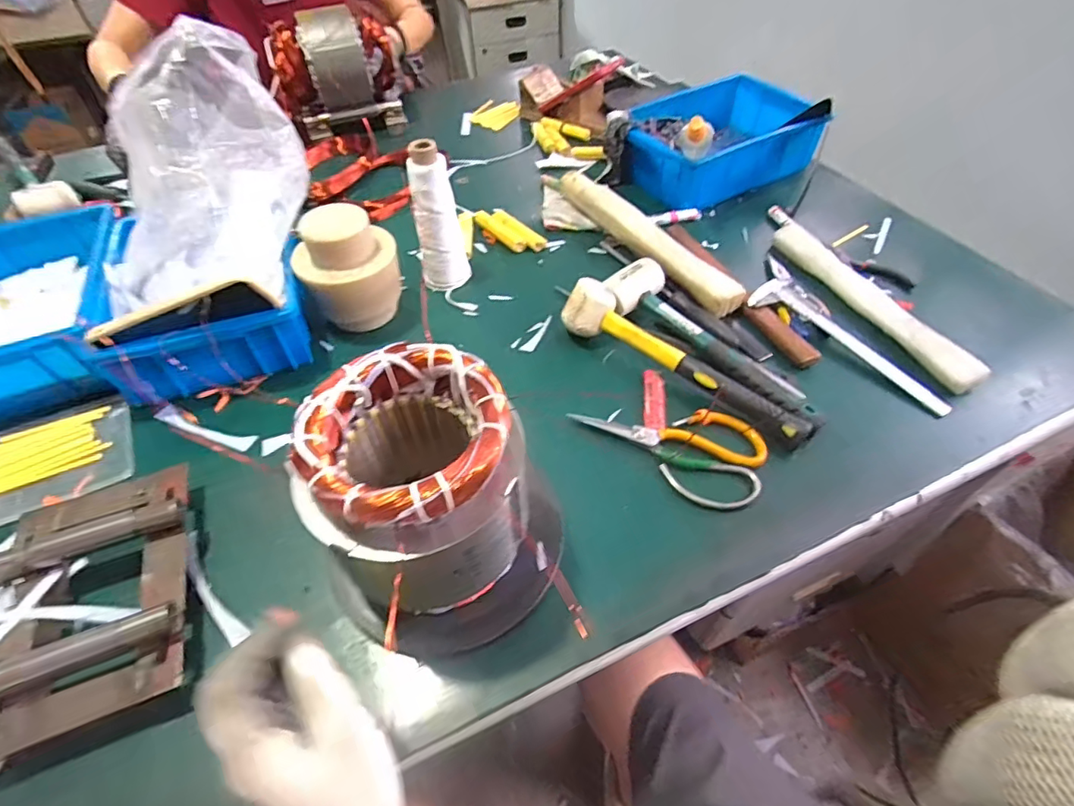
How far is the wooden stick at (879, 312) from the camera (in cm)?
62.0
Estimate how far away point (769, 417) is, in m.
0.525
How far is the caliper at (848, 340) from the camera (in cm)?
59.6
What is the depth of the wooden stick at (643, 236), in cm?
69.6
